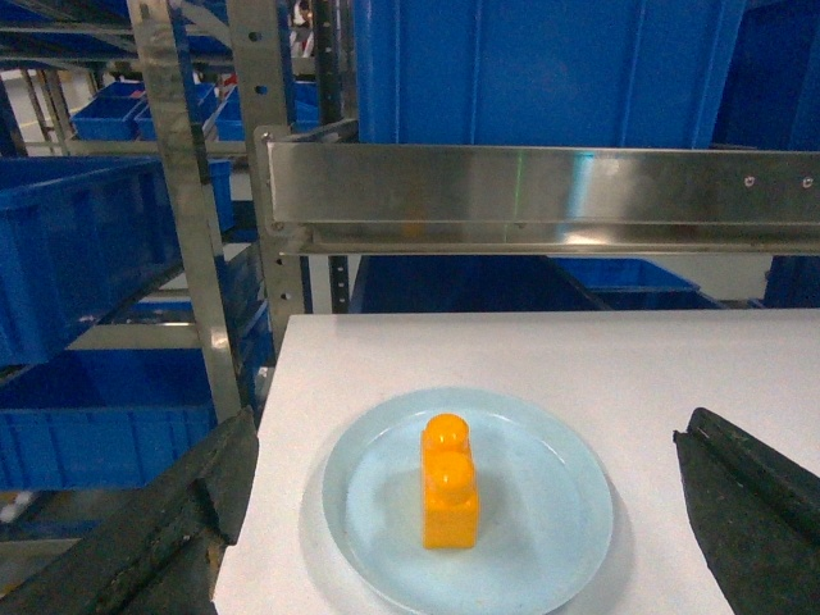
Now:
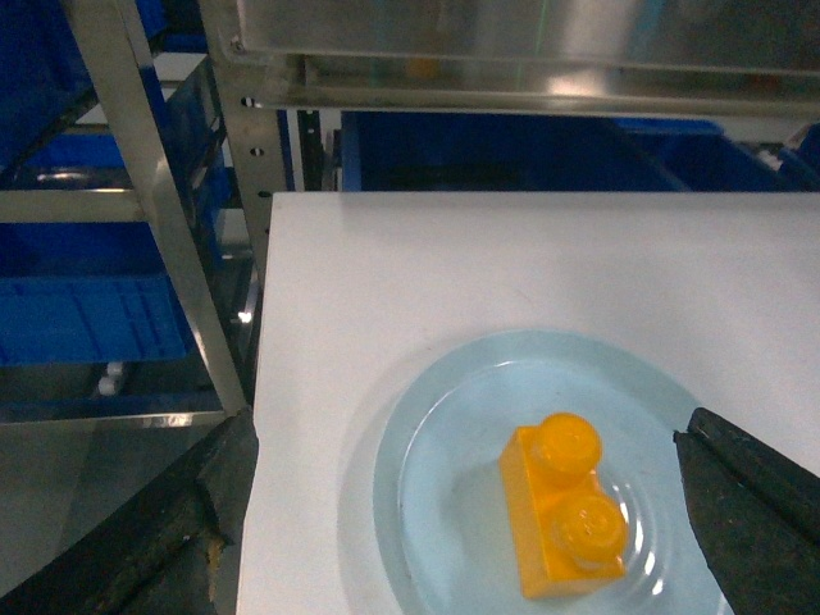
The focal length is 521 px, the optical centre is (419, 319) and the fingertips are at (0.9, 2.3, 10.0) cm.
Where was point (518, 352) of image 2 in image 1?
[443, 404]
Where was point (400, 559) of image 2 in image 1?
[340, 523]
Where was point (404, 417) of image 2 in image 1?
[353, 438]
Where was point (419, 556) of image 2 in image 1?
[354, 523]
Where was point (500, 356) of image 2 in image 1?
[430, 406]
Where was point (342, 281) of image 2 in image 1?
[328, 367]
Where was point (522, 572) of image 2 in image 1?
[424, 531]
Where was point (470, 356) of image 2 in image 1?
[408, 404]
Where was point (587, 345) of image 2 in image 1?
[493, 397]
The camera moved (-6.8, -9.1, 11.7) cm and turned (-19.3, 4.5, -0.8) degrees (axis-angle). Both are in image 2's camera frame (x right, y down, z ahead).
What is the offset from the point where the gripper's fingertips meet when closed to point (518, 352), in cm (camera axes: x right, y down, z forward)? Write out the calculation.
Same point in image 1: (443, 404)
Lens distortion: small
With the camera's turn undone = (443, 404) rotated by (19.3, -4.5, 0.8) degrees = (402, 227)
Parallax in y = 227 - 352 = -125 px
Pixels from centre = 227 - 319 = -92 px
Depth = (focal length * move down - pixels from centre * move ahead) / parallax = (521 * (-9.1) - (-92) * 11.7) / (-125) = (-4741.1 - (-1076.4)) / (-125) = -3664.7 / (-125) = 29.3 cm
Right of the camera = (x - centre x) * depth / focal length = (518 - 419) * 29.3 / 521 = 5.6 cm
Down from the camera = (y - centre y) * depth / focal length = (352 - 319) * 29.3 / 521 = 1.9 cm
Offset = (right, down, depth) - fingertips = (5.6, 1.9, 29.3) - (0.9, 2.3, 10.0) = (4.7, -0.4, 19.3) cm
Between the fingers? no
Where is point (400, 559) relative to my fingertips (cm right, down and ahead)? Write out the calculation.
Same point in image 1: (340, 523)
Lens distortion: small
With the camera's turn undone = (340, 523) rotated by (19.3, -4.5, 0.8) degrees = (303, 338)
Parallax in y = 338 - 559 = -221 px
Pixels from centre = 338 - 319 = 19 px
Depth = (focal length * move down - pixels from centre * move ahead) / parallax = (521 * (-9.1) - 19 * 11.7) / (-221) = (-4741.1 - 222.3) / (-221) = -4963.4 / (-221) = 22.5 cm
Right of the camera = (x - centre x) * depth / focal length = (400 - 419) * 22.5 / 521 = -0.8 cm
Down from the camera = (y - centre y) * depth / focal length = (559 - 319) * 22.5 / 521 = 10.4 cm
Offset = (right, down, depth) - fingertips = (-0.8, 10.4, 22.5) - (0.9, 2.3, 10.0) = (-1.7, 8.1, 12.5) cm
Between the fingers? no
